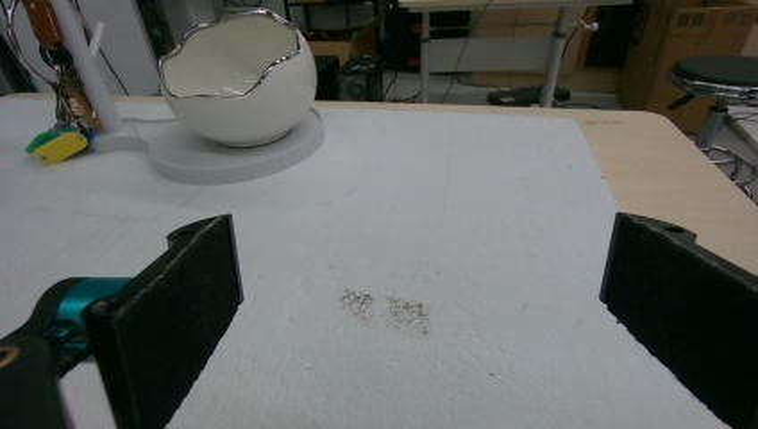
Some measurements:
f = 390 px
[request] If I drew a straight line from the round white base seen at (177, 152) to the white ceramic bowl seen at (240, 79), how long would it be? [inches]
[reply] 3.9
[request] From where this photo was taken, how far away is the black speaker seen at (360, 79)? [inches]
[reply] 67.3
